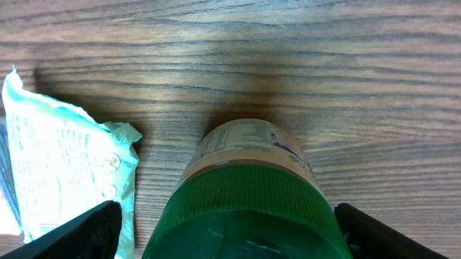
If the robot picked up the label at (x=247, y=139) and carried it over to the green cap at (x=247, y=211), would it move up or down in the image? Answer: down
When the label at (x=247, y=139) is moved over to the green cap at (x=247, y=211), does it end up farther from the camera or closer to it? Answer: closer
